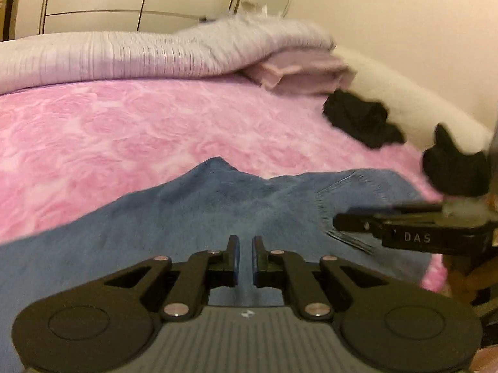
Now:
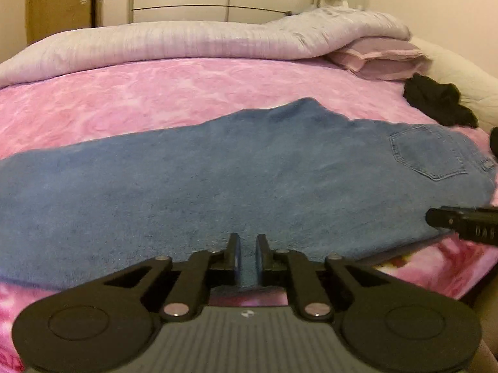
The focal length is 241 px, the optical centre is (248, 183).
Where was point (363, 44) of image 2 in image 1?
[281, 57]
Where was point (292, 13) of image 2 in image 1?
[207, 19]
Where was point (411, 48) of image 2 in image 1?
[334, 60]
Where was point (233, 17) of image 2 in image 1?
[145, 26]
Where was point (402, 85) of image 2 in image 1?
[322, 100]
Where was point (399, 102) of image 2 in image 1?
[320, 124]
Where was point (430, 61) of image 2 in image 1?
[354, 73]
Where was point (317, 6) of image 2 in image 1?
[234, 12]
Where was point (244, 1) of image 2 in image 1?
[160, 5]
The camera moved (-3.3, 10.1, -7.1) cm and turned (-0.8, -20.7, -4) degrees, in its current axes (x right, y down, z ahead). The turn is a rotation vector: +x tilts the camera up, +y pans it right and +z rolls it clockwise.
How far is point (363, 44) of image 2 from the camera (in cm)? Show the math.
In image 1: (281, 57)
Lens distortion: too large to triangulate
Estimated depth ≈ 80.7 cm
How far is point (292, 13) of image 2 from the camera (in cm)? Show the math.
In image 1: (207, 19)
Lens distortion: too large to triangulate
Estimated depth ≈ 175.2 cm
